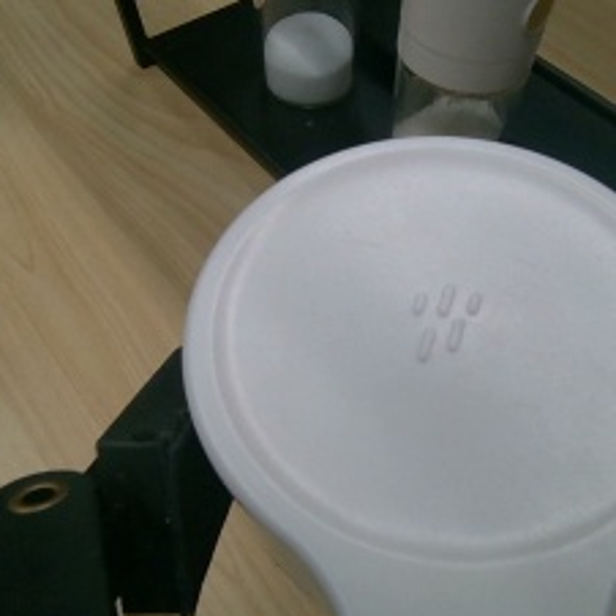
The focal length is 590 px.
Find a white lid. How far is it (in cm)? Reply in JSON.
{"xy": [456, 369], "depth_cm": 6.4}
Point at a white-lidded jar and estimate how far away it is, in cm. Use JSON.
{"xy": [467, 39], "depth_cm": 22.6}
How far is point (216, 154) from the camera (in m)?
0.36
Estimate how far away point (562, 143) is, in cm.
35.5
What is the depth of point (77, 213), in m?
0.33
